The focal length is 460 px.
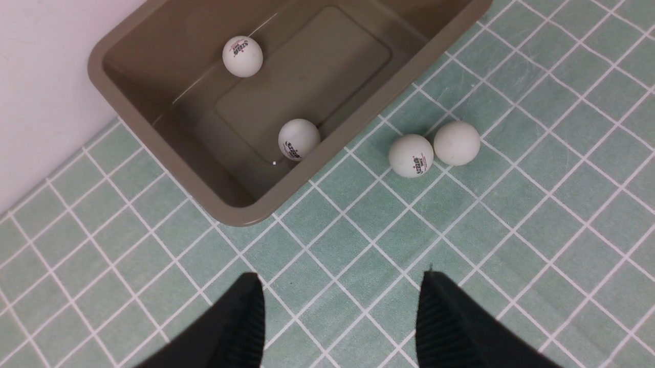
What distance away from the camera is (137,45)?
0.416 m

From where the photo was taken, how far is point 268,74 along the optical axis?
48.6 centimetres

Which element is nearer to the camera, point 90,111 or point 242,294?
point 242,294

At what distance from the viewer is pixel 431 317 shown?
0.339 feet

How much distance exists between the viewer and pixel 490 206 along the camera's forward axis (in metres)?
0.421

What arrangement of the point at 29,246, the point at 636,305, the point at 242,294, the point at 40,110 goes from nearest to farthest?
the point at 242,294
the point at 636,305
the point at 40,110
the point at 29,246

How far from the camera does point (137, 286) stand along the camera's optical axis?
17.11 inches

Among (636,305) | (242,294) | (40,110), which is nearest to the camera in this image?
(242,294)

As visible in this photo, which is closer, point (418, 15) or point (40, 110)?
point (40, 110)

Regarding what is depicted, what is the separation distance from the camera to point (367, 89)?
0.468 meters

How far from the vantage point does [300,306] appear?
0.412 metres

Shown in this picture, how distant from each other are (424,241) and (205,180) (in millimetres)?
199

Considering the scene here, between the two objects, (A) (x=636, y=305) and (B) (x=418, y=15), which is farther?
(B) (x=418, y=15)

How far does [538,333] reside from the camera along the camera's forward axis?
38.4 cm

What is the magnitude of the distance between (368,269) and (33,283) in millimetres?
322

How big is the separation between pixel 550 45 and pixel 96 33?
1.407 feet

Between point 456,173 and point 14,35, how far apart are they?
0.384 m

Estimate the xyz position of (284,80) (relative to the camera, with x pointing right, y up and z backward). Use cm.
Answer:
(-4.7, 11.4, -48.2)

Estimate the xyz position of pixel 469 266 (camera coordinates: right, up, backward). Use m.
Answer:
(0.123, -0.067, -0.407)

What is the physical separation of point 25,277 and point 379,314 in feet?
1.124

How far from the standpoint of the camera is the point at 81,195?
47.1 cm

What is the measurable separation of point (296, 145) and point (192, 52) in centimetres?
15.1

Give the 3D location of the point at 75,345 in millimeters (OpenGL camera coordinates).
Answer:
(-232, -143, -424)
